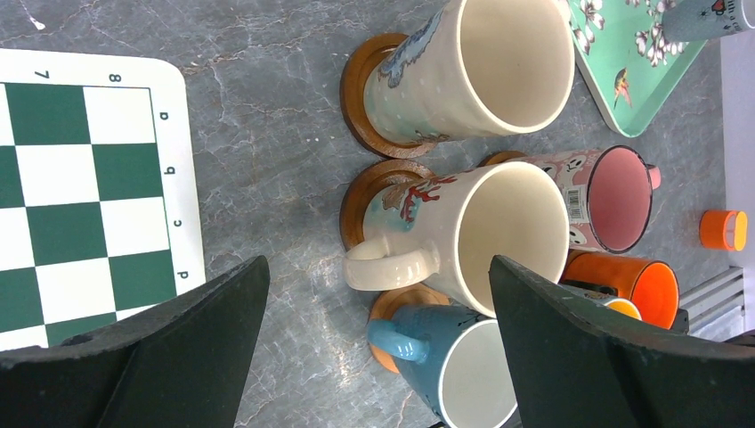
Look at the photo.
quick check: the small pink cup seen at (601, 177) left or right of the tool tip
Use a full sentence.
In the photo, the small pink cup seen at (601, 177) is found to the right of the gripper.
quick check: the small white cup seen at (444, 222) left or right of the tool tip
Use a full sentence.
In the photo, the small white cup seen at (444, 222) is found to the right of the gripper.
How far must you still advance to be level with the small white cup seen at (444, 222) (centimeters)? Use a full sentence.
Ignoring sideways offset, the small white cup seen at (444, 222) is ahead of the fingertips along the approach axis by 5.2 centimeters.
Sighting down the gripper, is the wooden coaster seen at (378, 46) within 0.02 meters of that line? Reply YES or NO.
NO.
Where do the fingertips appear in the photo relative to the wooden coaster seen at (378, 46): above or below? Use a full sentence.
In the photo, the fingertips are below the wooden coaster seen at (378, 46).
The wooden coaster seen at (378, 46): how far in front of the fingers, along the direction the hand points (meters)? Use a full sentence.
The along-axis distance from the fingertips to the wooden coaster seen at (378, 46) works out to 0.238 meters.
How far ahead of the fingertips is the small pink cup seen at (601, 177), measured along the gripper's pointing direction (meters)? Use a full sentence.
Ignoring sideways offset, the small pink cup seen at (601, 177) is ahead of the fingertips along the approach axis by 0.130 meters.
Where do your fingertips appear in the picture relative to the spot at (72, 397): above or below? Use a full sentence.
The fingertips appear above the spot at (72, 397) in the picture.
